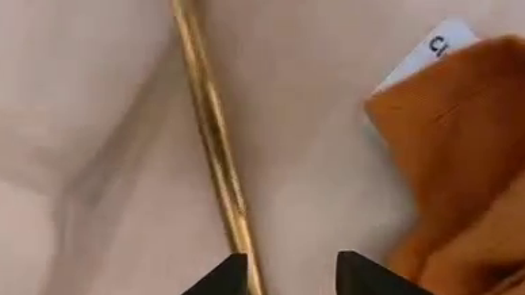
**To slide the slim gold utensil seen at x=218, y=167 toward the white tag seen at x=441, y=50, which way should I push it, right or left, from the camera's view?**
right

**If the two vertical halves of the frame changed places, would the white tag seen at x=441, y=50 be found to the right of the centre line?**
no

